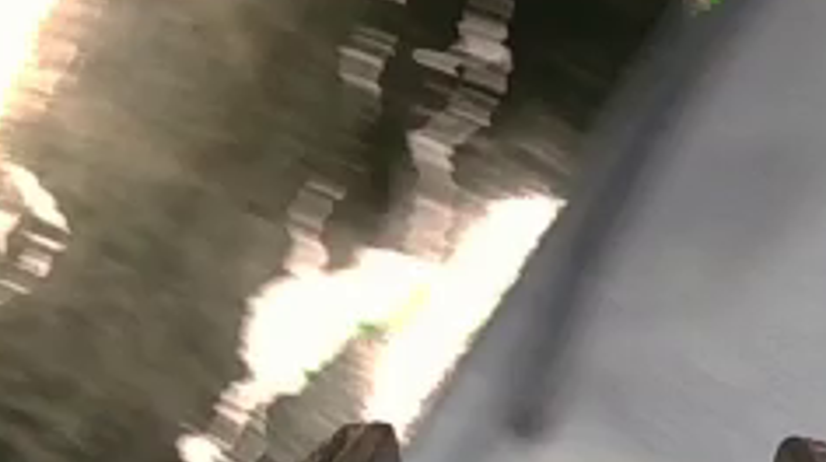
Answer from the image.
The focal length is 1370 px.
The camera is 0.159 metres above the tabletop.
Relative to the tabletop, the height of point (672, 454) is 0.000 metres.
